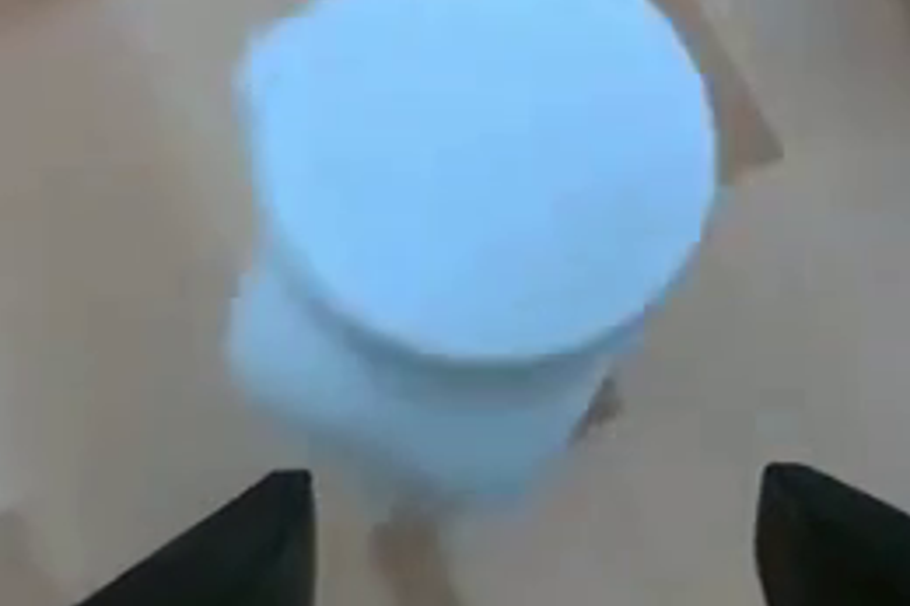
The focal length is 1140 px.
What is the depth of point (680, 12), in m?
0.188
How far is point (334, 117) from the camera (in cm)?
9.3
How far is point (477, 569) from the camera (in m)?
0.164
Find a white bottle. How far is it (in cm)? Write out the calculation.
Location: (477, 89)
Opposite edges: (247, 67), (638, 321)
Size in the image = √((638 - 247)² + (321 - 67)²) = 466 px
Physical size ≈ 3.9 cm
Depth = focal length · physical size / size in the image = 1140 · 3.9 / 466 = 9.5 cm
